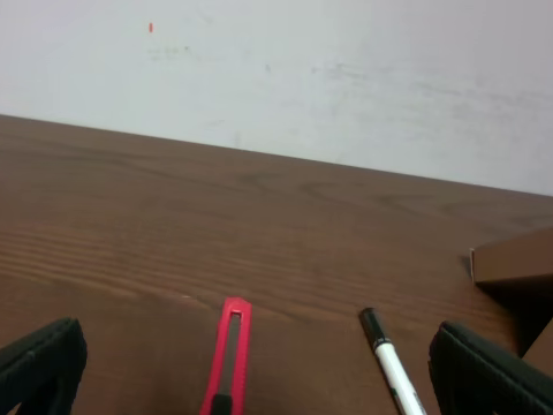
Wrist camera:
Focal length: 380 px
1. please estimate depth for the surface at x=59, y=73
approx. 57.7 cm
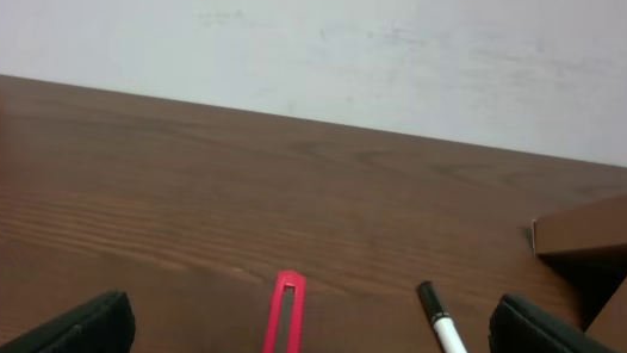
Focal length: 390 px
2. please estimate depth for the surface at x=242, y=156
approx. 50.1 cm
